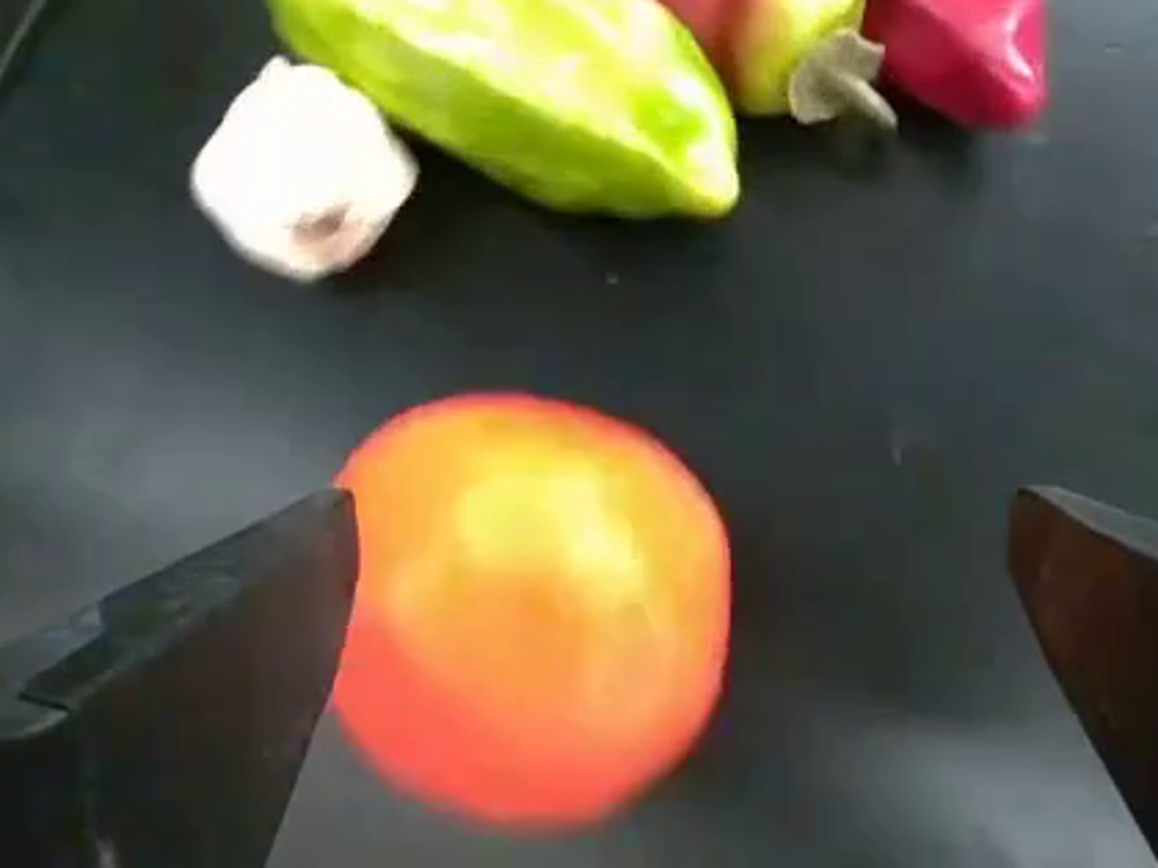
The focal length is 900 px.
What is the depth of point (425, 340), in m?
0.215
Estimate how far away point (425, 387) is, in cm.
21.2
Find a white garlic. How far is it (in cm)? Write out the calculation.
Location: (304, 166)
Edges: (244, 255), (360, 94)
Span in pixels = sqrt((360 - 244)^2 + (255 - 94)^2) = 198 px
Real span: about 4.3 cm
Distance = focal length * real span / span in pixels = 900 * 4.3 / 198 = 19.5 cm
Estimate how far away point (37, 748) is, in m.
0.054
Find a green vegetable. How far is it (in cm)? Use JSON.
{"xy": [503, 45], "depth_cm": 17.7}
